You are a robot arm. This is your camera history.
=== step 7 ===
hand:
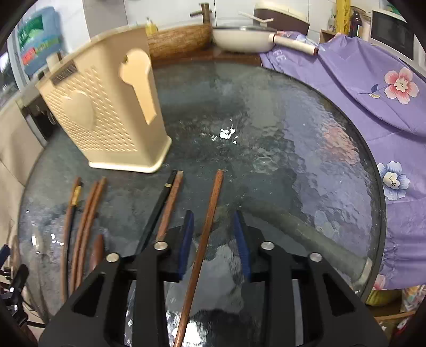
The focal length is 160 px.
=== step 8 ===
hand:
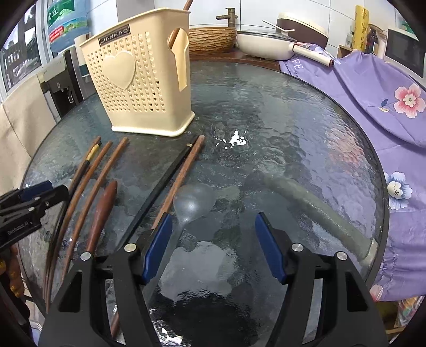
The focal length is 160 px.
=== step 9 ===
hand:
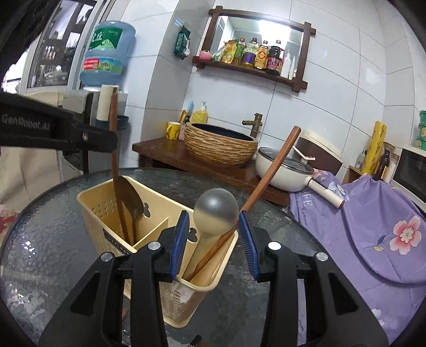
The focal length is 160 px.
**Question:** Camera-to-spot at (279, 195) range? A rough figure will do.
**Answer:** 62 cm

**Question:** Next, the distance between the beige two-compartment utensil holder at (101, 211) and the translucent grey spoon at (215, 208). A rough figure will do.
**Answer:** 13 cm

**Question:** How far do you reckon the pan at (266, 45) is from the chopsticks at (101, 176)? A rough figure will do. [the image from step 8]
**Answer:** 70 cm

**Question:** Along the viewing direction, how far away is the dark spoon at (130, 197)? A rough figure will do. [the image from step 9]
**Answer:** 16 cm

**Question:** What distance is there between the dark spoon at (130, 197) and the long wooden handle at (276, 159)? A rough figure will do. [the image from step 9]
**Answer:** 15 cm

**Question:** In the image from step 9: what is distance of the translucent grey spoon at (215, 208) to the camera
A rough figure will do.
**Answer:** 13 cm

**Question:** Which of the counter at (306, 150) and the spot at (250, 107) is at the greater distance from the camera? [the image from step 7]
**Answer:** the spot at (250, 107)

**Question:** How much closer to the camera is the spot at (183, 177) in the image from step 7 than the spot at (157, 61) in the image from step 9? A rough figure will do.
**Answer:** 49 cm

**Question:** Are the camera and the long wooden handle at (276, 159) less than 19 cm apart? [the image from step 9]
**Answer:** yes

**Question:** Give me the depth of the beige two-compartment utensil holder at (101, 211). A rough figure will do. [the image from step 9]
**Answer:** 14 cm

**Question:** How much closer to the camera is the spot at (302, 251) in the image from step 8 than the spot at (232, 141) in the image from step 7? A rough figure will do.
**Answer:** 14 cm

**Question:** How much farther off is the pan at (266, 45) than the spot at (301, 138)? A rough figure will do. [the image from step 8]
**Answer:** 29 cm

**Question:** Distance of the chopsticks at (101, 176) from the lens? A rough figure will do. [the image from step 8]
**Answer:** 16 cm

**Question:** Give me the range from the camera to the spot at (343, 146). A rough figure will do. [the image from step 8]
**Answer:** 19 cm

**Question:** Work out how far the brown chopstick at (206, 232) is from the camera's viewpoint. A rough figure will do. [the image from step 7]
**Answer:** 14 cm

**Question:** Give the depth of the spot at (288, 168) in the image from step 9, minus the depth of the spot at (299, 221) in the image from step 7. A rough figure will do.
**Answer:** 46 cm

